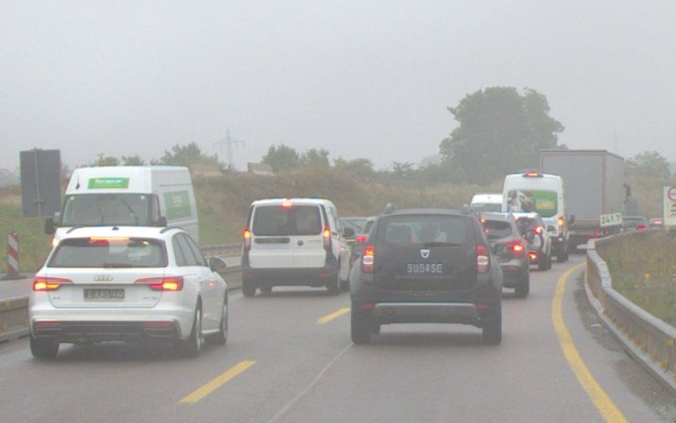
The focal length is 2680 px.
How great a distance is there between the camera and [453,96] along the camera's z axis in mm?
31036

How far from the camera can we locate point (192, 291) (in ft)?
91.2

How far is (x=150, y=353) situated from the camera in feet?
90.9

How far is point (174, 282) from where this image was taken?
91.1 feet

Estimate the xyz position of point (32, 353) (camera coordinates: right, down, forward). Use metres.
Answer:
(-3.15, 1.46, 27.87)

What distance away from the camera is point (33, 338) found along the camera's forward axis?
3273 centimetres

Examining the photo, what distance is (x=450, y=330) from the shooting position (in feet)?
102

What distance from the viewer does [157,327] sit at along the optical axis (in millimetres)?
27424

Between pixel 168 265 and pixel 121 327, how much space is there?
792mm

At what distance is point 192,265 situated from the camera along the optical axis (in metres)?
28.1

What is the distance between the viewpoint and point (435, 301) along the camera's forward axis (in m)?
30.9

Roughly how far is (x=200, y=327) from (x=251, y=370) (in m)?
1.59

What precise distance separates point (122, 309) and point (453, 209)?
4970 mm

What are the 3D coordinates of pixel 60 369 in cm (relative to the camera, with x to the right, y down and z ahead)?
(-283, 161, 2757)

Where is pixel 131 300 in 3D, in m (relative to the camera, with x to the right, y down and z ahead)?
(-2.11, 0.91, 27.66)
